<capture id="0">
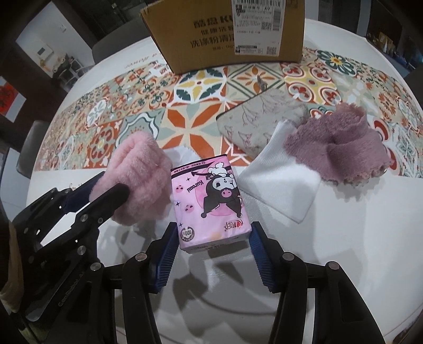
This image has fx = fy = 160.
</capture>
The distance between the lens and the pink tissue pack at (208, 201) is 0.113 meters.
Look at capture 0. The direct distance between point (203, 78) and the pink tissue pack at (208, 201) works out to 0.215 meters.
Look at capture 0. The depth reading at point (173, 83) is 0.241 meters.
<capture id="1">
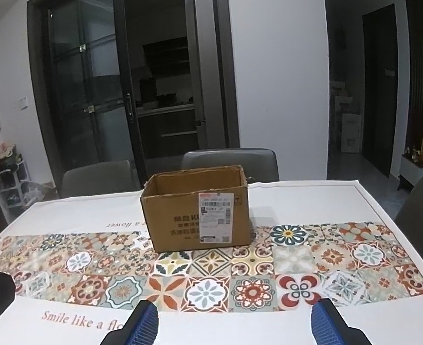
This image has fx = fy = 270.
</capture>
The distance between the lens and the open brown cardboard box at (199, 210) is 0.568 meters.
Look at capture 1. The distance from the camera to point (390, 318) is 0.336 meters.
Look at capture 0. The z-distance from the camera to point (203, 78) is 0.227 meters.
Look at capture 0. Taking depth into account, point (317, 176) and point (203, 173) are 0.116 meters apart.
